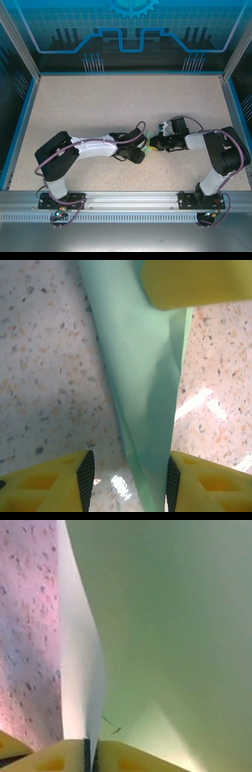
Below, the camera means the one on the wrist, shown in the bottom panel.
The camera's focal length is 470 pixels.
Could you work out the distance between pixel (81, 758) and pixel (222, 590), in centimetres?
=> It comes to 3.7 cm.
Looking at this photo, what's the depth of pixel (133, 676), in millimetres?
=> 109 mm or so.
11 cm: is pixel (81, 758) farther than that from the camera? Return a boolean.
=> false
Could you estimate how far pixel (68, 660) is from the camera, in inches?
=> Maybe 5.2 in.
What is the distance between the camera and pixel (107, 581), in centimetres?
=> Around 10.5 cm.
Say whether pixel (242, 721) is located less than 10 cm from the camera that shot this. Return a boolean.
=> true
